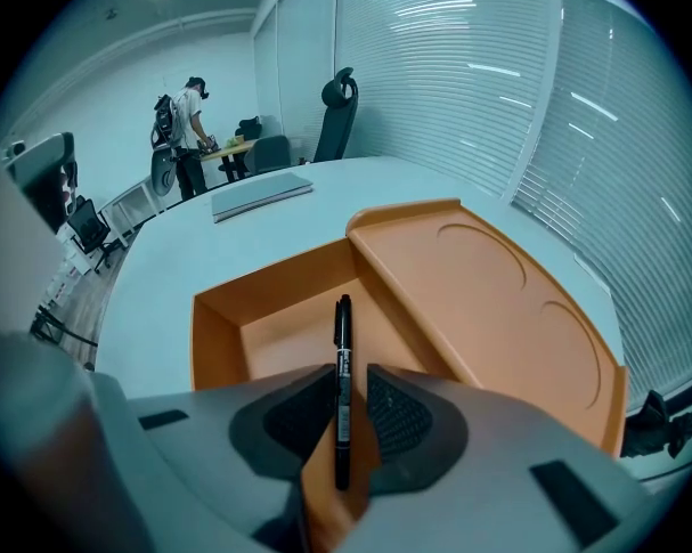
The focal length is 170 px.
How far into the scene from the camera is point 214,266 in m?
0.203

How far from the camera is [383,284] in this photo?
0.109 metres

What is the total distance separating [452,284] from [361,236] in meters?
0.069

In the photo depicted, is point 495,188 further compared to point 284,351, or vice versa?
point 495,188

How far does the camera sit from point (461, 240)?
0.422ft

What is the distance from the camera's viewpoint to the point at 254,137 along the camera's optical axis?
2138mm

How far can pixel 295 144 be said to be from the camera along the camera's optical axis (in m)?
1.475

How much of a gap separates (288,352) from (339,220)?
0.216 meters

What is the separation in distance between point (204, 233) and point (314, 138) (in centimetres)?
141.7

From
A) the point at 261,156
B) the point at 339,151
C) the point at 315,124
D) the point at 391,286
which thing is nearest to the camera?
the point at 391,286

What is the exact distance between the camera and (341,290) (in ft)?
0.570

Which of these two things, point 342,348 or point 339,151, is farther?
point 339,151

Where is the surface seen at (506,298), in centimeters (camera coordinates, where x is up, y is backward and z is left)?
(-1.4, -9.0, -10.8)

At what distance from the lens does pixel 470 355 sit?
69 mm

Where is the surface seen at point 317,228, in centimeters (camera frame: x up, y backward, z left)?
(7.4, -25.9, 4.4)

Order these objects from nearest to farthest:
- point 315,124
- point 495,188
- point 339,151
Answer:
1. point 495,188
2. point 339,151
3. point 315,124

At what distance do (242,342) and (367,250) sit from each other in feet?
0.437

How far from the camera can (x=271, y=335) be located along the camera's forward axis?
141mm

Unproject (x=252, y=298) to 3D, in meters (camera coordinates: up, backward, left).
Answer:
(-0.017, -0.129, 0.076)

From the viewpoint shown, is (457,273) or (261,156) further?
(261,156)

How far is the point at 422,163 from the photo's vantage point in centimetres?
63.9

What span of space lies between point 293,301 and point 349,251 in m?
0.070

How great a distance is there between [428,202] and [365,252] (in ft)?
0.283
